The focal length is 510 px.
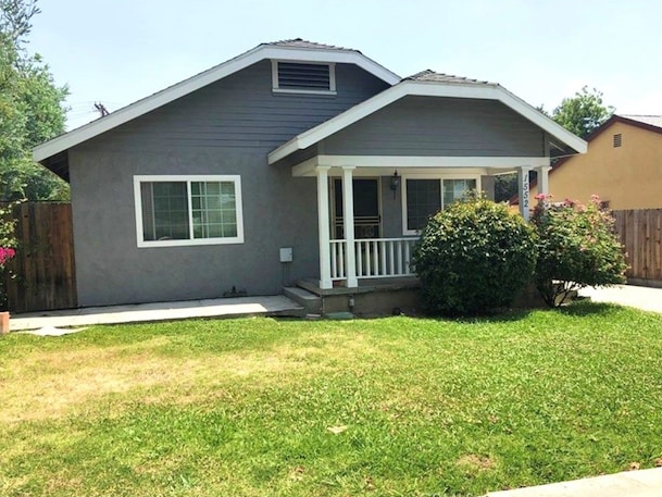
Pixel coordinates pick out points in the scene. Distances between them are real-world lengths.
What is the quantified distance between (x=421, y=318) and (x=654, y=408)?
4.57 m

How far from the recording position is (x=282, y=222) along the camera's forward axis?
34.5ft

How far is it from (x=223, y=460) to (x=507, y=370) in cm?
323

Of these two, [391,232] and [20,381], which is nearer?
[20,381]

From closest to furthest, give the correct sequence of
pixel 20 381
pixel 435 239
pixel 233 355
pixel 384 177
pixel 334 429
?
1. pixel 334 429
2. pixel 20 381
3. pixel 233 355
4. pixel 435 239
5. pixel 384 177

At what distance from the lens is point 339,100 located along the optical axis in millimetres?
10928

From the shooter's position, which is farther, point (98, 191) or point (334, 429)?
point (98, 191)

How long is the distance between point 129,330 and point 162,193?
3313mm

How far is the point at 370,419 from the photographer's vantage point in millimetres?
3990

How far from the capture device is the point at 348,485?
3.03 metres

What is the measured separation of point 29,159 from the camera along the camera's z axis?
2601 cm

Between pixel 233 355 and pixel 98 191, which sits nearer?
pixel 233 355

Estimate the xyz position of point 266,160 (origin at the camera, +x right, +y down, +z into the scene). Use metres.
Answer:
(-1.31, -1.80, 10.33)

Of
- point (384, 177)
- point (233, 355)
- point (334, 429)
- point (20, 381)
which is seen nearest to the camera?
point (334, 429)

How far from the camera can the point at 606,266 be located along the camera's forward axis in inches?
349

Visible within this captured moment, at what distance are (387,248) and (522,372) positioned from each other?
6.70 meters

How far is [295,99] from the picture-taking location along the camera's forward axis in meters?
10.6

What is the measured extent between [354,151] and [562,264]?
13.7ft

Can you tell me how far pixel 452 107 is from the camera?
378 inches

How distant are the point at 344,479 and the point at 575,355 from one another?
3916 mm

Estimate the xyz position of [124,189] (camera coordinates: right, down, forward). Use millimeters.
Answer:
(-3899, -1109, 9539)

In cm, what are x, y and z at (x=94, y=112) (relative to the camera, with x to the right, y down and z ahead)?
(-1511, -867, 3224)

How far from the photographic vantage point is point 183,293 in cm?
992
